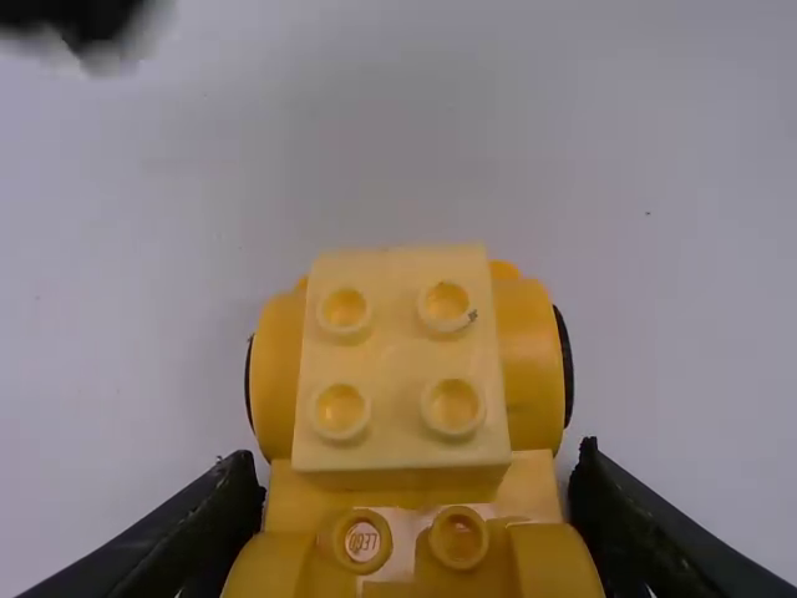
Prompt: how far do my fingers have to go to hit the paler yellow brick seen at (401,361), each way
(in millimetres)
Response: 2 to the left, then 31 up, then 6 back

